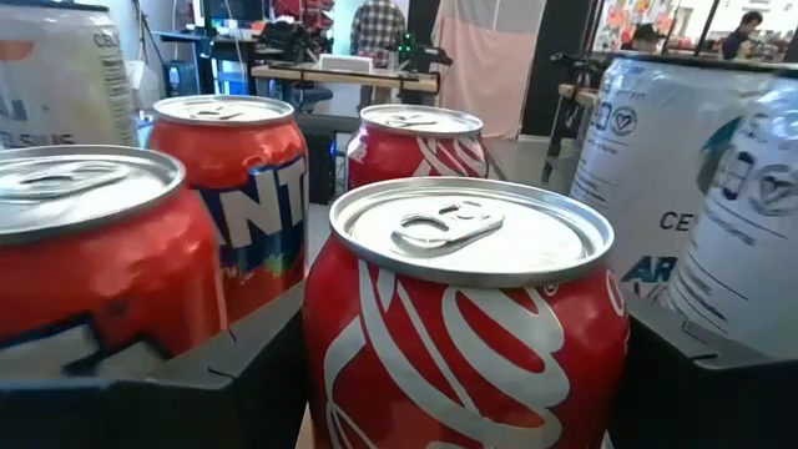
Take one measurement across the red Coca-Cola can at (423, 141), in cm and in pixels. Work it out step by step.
Real size: about 5.6 cm
Opposite edges: (348, 147), (480, 137)
Size in the image = sqrt((480 - 348)^2 + (147 - 137)^2) = 132 px
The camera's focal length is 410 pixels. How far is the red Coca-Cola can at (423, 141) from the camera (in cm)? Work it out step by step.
Distance from the camera = focal length * real size / size in the image = 410 * 5.6 / 132 = 17.4 cm
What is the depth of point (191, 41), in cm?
307.8
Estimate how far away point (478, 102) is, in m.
4.707
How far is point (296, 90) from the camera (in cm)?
333.6
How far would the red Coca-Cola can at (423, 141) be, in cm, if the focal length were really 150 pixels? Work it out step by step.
Distance from the camera = focal length * real size / size in the image = 150 * 5.6 / 132 = 6.4 cm
